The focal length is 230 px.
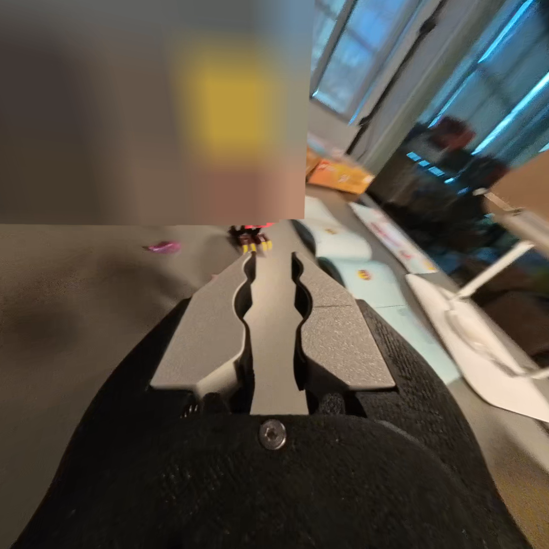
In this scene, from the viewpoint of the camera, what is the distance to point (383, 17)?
2566mm

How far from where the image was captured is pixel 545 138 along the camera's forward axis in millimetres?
4307

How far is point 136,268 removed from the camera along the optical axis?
187 mm

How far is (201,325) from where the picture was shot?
0.083m

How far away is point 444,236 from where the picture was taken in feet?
12.054

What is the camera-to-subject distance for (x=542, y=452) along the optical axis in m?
0.253

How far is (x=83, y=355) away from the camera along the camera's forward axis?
13.3 centimetres

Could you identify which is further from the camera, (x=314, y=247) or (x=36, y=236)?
(x=314, y=247)

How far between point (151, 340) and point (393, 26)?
161.82 inches

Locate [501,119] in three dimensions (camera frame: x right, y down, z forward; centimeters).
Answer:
(389.5, -265.4, 394.9)

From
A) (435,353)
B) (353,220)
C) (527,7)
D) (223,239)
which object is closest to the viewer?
(223,239)

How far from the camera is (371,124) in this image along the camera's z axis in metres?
3.187

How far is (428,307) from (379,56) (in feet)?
12.516

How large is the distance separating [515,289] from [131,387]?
10.822 ft

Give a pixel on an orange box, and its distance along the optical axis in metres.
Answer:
[341, 178], 0.603 metres

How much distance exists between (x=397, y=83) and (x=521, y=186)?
363.9 cm

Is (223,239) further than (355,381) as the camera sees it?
Yes

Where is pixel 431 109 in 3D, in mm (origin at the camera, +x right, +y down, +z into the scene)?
(2303, -2420, 3376)
